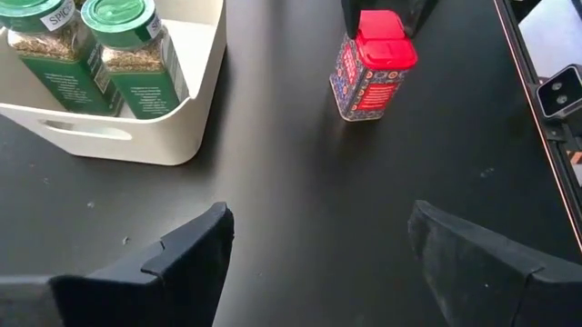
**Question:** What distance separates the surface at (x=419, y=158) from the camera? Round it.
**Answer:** 30 cm.

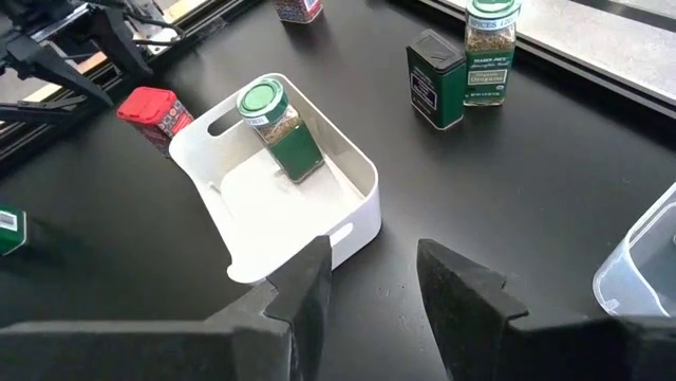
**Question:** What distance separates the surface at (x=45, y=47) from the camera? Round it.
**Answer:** 32 cm.

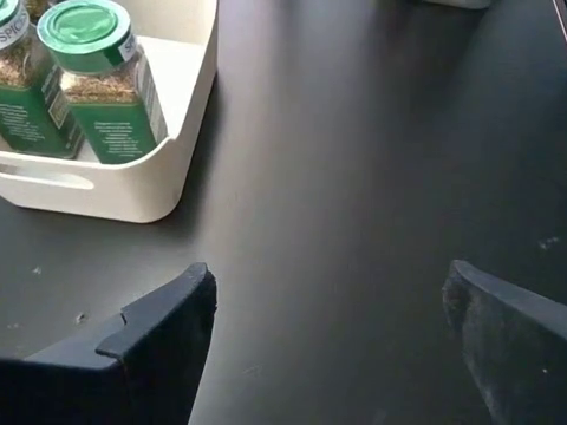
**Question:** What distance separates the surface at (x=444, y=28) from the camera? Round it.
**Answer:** 41 cm.

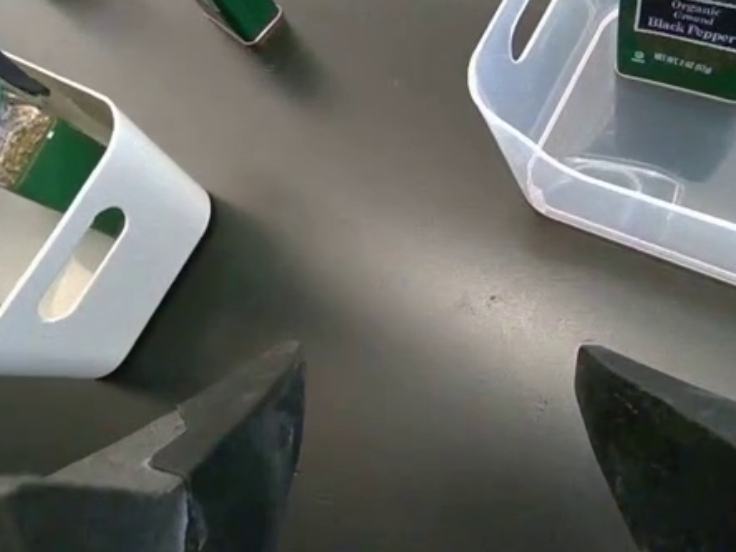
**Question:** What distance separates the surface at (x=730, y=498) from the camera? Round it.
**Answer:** 6 cm.

